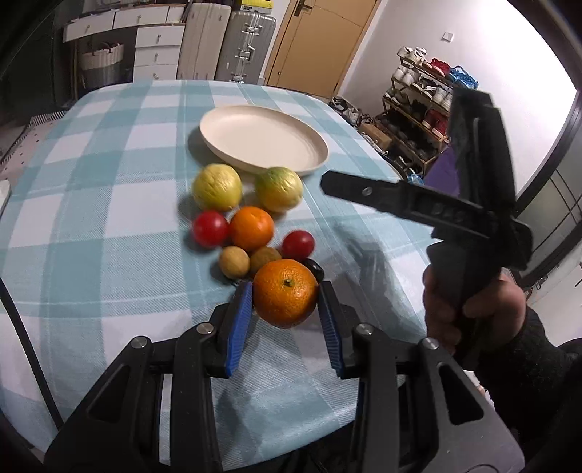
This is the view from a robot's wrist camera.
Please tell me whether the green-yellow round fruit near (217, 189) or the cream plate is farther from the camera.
the cream plate
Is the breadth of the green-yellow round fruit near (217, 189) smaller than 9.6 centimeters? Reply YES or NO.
YES
